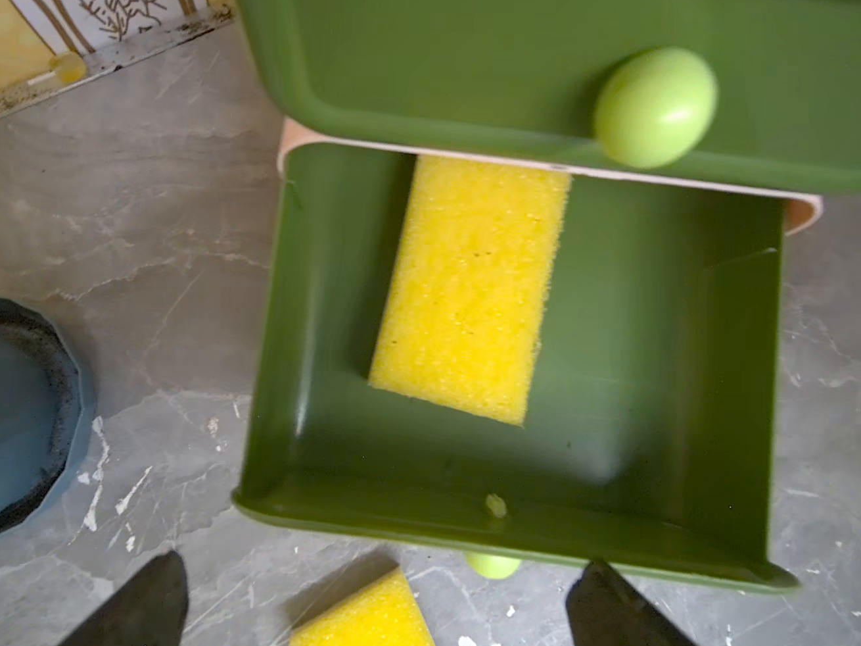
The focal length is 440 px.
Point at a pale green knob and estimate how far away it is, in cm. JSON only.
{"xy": [658, 99], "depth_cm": 9.7}
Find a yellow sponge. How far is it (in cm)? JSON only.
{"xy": [456, 346], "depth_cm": 19.1}
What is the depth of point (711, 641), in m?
0.256
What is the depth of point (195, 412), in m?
0.272
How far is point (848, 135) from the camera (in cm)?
11.6
